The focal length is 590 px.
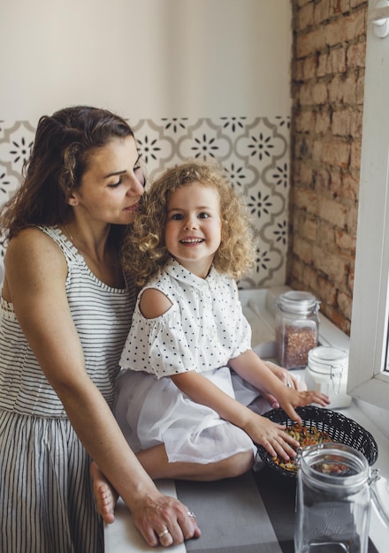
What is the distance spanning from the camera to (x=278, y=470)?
110cm

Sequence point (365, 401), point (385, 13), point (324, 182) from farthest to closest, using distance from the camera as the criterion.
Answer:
1. point (324, 182)
2. point (365, 401)
3. point (385, 13)

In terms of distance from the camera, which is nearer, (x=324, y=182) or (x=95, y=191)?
(x=95, y=191)

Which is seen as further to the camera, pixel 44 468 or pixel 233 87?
pixel 233 87

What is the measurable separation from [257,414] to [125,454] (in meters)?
0.31

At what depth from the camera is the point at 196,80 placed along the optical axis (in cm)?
189

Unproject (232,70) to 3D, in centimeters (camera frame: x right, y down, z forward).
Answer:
(12, -67, 190)

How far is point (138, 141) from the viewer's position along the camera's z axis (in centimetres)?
191

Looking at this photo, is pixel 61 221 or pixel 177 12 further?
pixel 177 12

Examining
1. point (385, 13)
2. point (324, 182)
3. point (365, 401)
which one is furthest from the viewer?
point (324, 182)

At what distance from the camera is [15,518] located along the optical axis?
4.11 ft

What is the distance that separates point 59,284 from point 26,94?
2.89 feet

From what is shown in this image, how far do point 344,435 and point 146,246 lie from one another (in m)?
0.58

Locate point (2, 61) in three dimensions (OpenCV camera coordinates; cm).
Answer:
(-58, -65, 178)

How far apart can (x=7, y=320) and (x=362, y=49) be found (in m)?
1.07

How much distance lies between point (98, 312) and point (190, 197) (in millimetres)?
323

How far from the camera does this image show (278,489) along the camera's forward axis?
3.76 feet

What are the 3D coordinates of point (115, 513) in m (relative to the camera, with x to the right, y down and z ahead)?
(-0.15, 0.44, 1.08)

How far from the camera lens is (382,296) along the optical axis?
1.24 metres

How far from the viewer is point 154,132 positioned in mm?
1906

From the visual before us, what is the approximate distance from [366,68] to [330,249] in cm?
67

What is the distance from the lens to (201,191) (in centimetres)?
129

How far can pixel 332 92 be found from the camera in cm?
167
